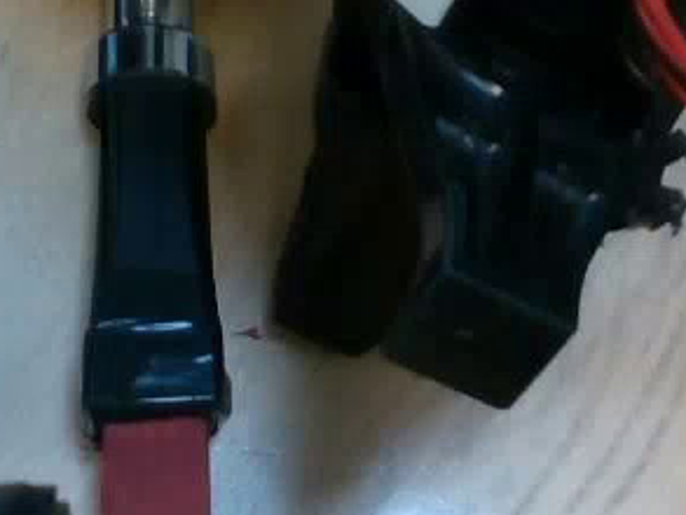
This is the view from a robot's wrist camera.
[request] Distance of the surface at (x=209, y=476) from the lens in inches?
[reply] 11 inches.
[request] Okay, how far behind the surface at (x=652, y=64) does the surface at (x=179, y=305) sit in inches?
[reply] 3 inches.
[request] Order the surface at (x=396, y=225) and the surface at (x=600, y=284) by distance to the camera: which is closest?
[reply] The surface at (x=396, y=225).
[request] Determine whether the surface at (x=179, y=340) is located at a distance greater than 4 inches from the camera.
[reply] Yes.
[request] Compute the depth of the surface at (x=78, y=467) in camera coordinates. Report lengths in inches.
[reply] 11 inches.
